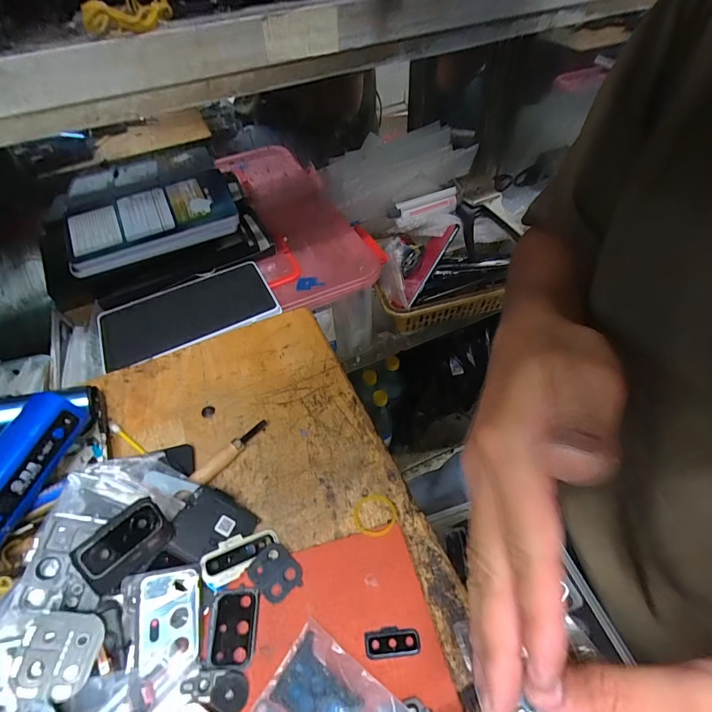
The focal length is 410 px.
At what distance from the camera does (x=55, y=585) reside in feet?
0.690

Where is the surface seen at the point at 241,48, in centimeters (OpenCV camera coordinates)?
(-6.5, -17.6, 23.3)

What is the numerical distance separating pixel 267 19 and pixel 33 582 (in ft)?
1.068

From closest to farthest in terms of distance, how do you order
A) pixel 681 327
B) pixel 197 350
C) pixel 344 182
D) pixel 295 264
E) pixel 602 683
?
pixel 602 683 → pixel 681 327 → pixel 197 350 → pixel 295 264 → pixel 344 182

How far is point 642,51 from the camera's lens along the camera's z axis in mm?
243

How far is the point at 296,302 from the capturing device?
17.61 inches

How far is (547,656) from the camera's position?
15.0 centimetres

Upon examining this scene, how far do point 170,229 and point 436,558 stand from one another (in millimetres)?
397

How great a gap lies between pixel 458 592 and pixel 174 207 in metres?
0.456

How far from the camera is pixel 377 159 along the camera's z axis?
55.6 centimetres

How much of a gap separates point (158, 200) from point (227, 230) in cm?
8.7

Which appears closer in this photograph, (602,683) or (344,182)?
(602,683)

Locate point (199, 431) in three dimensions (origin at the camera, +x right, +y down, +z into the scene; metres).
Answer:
(-0.123, 0.059, 0.319)

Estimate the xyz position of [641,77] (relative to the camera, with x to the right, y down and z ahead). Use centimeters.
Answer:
(17.2, -16.8, 24.5)

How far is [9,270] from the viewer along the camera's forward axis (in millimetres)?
600

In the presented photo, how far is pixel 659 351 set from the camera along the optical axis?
0.245 meters

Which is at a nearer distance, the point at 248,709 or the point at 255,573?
the point at 248,709

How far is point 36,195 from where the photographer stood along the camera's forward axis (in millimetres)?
571

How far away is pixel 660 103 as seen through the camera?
23.0 cm

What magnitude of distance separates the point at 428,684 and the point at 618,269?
269 mm

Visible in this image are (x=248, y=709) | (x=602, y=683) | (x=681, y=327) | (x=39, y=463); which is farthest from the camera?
(x=39, y=463)

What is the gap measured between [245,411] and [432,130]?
0.481 m

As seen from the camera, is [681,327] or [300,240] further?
[300,240]
